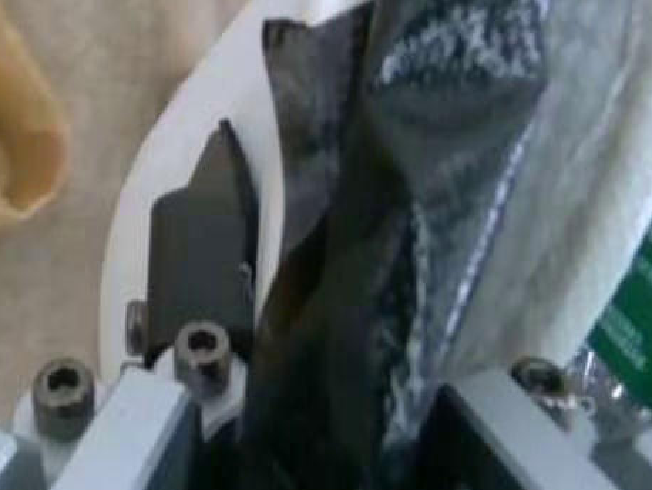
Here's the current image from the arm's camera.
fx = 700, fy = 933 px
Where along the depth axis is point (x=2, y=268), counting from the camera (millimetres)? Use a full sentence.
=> The z-distance from the camera to point (x=2, y=268) is 466 mm.
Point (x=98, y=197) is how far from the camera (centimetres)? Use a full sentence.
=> In camera coordinates, point (x=98, y=197) has a depth of 52.8 cm.
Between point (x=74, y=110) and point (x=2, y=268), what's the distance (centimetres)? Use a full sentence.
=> The Euclidean distance from point (x=74, y=110) to point (x=2, y=268) measures 11.3 cm.
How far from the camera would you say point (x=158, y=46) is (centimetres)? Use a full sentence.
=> Seen from the camera, point (x=158, y=46) lies at a depth of 58.8 cm.
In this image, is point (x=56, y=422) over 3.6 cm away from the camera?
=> Yes.
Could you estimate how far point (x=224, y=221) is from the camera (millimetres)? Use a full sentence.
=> Seen from the camera, point (x=224, y=221) lies at a depth of 112 mm.
